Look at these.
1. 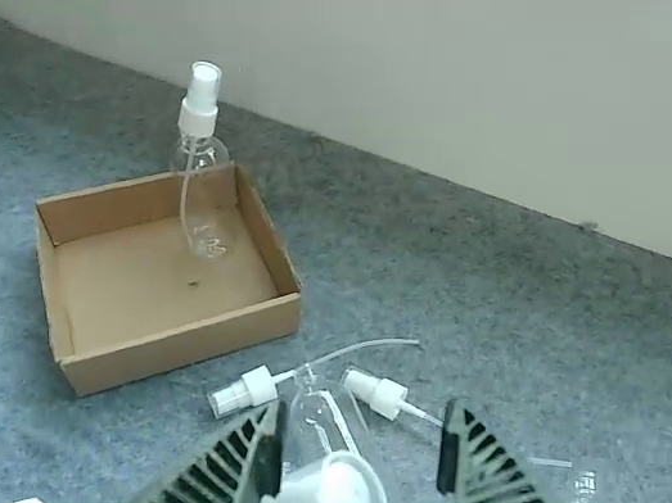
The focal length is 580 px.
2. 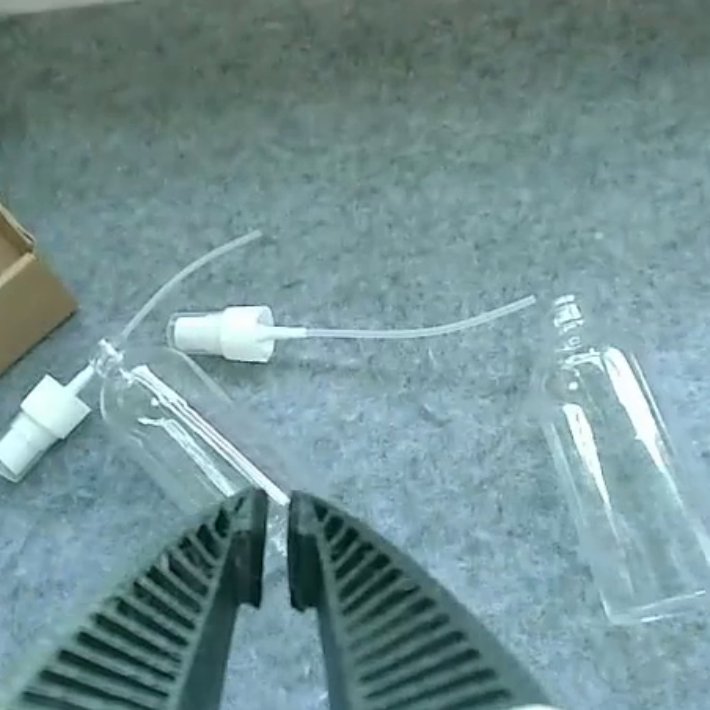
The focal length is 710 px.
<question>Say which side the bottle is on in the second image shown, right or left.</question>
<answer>right</answer>
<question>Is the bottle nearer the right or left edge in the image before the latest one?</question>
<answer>left</answer>
